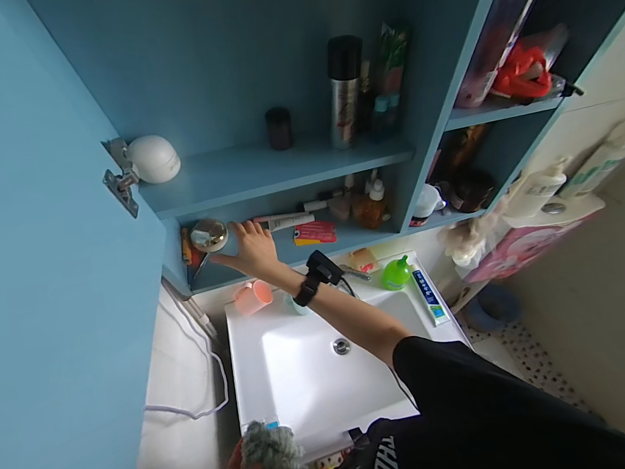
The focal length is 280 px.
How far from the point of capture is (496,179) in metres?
0.592

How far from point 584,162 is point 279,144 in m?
0.985

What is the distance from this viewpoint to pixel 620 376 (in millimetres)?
1195

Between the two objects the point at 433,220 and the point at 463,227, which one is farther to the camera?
the point at 463,227

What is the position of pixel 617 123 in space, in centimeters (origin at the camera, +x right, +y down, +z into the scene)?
(81.5, -29.7, 74.0)

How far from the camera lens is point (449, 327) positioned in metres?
0.860

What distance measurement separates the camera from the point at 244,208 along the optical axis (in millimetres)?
619

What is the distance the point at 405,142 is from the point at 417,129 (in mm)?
31

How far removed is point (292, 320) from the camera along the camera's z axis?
0.927m

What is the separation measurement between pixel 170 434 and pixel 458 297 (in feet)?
4.088

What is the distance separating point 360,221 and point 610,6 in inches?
18.06

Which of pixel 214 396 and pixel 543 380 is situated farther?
pixel 543 380

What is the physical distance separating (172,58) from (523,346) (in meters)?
1.930

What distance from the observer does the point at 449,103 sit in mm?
369

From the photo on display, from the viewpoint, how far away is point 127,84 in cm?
42.1

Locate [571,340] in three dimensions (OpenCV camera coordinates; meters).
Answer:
(1.199, 0.491, 1.282)

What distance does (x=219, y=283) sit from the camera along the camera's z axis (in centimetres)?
58.9

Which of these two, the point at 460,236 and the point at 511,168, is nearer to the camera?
the point at 511,168

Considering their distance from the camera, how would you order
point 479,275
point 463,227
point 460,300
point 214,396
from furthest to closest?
point 460,300, point 479,275, point 214,396, point 463,227

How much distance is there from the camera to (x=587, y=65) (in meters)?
0.384

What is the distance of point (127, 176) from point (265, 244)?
241mm

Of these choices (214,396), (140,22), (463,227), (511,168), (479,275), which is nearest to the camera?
(140,22)

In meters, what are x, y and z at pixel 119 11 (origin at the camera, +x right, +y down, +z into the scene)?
(-0.275, -0.317, 0.395)
